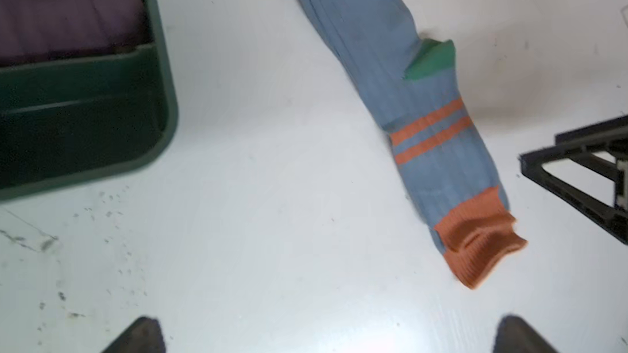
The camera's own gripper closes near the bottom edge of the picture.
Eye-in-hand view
- gripper move toward the purple sock (cm): left 16.4; up 3.5; forward 15.5
